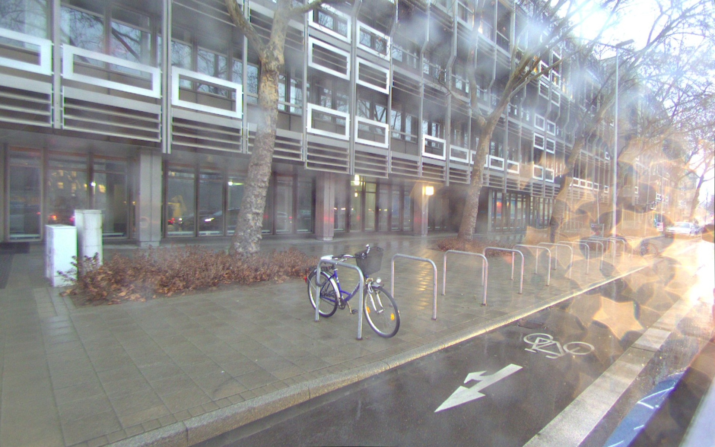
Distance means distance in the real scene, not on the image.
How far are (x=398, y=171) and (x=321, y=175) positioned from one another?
3.84m

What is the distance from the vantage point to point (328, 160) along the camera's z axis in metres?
16.5

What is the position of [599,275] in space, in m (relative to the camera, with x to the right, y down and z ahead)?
(6.70, 1.47, 10.02)

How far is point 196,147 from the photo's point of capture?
1249cm

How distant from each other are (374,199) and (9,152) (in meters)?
17.1

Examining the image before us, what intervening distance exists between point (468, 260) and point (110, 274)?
970 cm

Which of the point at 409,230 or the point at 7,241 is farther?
the point at 409,230

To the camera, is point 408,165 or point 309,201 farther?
point 309,201

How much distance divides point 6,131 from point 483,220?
25.7 m

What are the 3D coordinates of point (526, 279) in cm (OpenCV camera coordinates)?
(425, 141, 905)

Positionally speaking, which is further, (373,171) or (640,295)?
(373,171)

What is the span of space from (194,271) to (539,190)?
1181 inches

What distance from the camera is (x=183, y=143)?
36.6 feet

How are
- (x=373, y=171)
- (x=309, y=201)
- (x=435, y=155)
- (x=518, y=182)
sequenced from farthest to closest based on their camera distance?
(x=518, y=182) → (x=309, y=201) → (x=435, y=155) → (x=373, y=171)

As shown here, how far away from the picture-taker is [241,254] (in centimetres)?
832

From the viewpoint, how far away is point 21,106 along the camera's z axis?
882 centimetres

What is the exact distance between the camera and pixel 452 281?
27.0ft

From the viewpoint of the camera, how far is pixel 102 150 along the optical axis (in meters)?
13.3

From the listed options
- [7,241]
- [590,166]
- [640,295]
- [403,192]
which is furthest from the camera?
[590,166]

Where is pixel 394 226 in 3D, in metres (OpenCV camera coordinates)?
(3.26, 0.54, 28.81)

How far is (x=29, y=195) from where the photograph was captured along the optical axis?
12.1m

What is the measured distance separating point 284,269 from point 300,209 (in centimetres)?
1575

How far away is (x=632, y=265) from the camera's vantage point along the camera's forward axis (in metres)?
12.5
